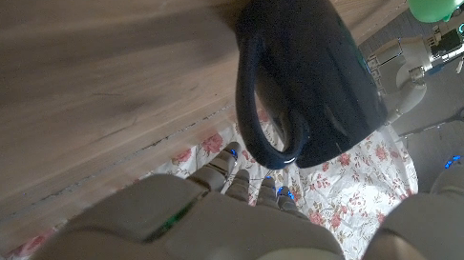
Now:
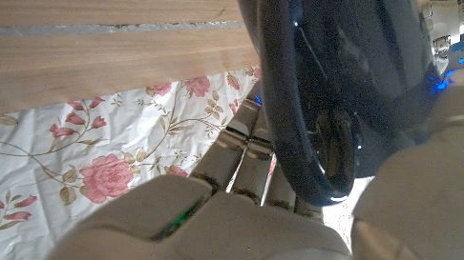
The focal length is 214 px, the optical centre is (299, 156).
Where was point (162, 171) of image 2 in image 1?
hidden
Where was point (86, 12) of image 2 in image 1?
[134, 149]
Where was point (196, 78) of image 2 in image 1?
[210, 137]
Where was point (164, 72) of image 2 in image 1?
[185, 146]
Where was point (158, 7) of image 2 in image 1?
[180, 124]
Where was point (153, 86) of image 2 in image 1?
[176, 156]
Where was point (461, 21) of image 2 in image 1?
[429, 53]
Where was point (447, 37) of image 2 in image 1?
[420, 67]
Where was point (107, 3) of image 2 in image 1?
[148, 139]
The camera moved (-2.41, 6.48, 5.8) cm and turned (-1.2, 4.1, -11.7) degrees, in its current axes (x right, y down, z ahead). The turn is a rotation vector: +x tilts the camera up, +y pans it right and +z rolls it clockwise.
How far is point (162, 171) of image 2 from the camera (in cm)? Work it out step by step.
In image 1: hidden, so can't triangulate
Depth by eye ≈ 49.0 cm
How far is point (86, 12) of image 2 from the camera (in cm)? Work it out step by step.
In image 1: (134, 149)
Lens distortion: small, but non-square pixels can throw off triangulation
Depth by eye ≈ 19.9 cm
